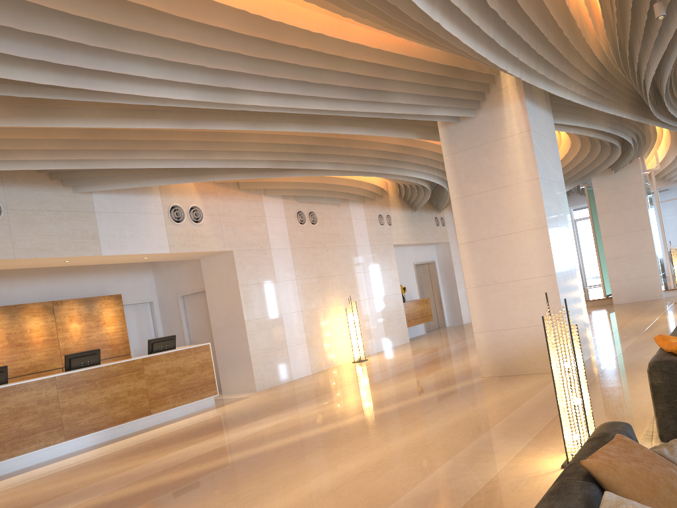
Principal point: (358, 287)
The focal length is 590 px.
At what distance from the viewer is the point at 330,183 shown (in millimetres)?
12332

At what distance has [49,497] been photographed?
18.3 feet

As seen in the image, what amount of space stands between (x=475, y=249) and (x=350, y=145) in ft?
9.03

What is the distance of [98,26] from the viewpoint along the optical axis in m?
4.62

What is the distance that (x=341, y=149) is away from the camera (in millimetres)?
9347

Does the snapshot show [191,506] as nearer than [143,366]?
Yes

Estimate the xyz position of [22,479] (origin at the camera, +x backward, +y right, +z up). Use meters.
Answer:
(-6.61, -3.79, -2.16)

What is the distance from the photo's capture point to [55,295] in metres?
10.5

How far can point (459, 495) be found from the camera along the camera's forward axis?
3.83 metres

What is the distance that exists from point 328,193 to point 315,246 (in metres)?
1.24

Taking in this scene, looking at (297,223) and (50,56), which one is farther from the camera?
(297,223)

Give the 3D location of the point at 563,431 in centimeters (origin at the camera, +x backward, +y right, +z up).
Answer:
(-402, 141, -99)

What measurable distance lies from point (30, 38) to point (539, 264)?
596 centimetres

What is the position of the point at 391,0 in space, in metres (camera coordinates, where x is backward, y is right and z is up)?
(-4.53, 0.25, 2.22)

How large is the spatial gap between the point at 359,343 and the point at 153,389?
4941mm

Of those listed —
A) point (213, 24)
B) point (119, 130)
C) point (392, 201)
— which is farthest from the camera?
point (392, 201)

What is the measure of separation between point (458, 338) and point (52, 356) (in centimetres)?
860

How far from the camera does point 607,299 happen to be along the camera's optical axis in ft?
54.0

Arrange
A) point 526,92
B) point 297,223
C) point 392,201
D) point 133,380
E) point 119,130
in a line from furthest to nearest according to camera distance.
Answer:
point 392,201 → point 297,223 → point 133,380 → point 526,92 → point 119,130

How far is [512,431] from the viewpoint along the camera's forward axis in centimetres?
515

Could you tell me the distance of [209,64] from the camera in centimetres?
532

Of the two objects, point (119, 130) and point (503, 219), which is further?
point (503, 219)

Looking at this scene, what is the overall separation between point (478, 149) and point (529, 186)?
88 centimetres
